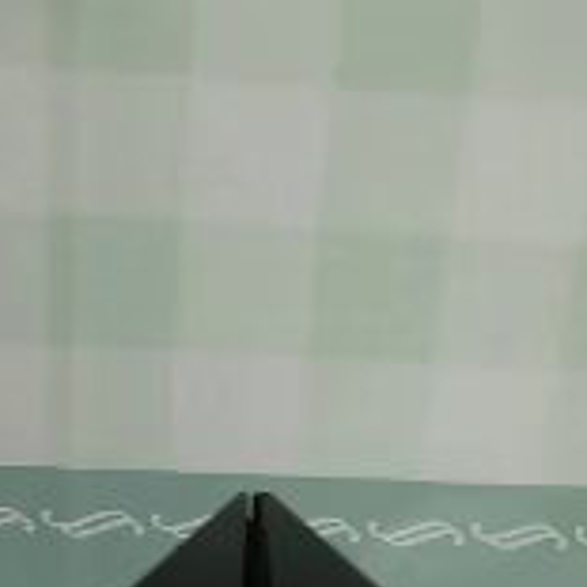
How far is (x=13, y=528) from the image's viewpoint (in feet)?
0.922

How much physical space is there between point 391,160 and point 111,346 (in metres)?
0.105

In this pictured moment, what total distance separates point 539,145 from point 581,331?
0.063 metres

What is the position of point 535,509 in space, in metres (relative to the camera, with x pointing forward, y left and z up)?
(0.305, -0.085, -0.076)

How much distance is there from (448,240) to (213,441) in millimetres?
100

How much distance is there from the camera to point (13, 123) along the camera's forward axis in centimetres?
25.3

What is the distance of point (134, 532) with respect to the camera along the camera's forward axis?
0.287 meters

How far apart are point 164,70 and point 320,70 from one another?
46 mm

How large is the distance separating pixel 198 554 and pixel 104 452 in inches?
5.25

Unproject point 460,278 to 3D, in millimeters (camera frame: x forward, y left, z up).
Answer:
(283, -53, 5)

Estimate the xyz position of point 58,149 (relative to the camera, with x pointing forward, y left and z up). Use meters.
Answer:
(0.257, 0.070, 0.043)

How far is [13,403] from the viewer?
0.271m

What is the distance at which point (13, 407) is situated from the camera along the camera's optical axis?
271 millimetres

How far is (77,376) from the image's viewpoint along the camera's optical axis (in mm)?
271

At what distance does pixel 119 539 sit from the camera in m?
0.287

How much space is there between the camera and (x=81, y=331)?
0.270 m

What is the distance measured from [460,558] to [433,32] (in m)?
0.176

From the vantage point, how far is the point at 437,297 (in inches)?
11.15
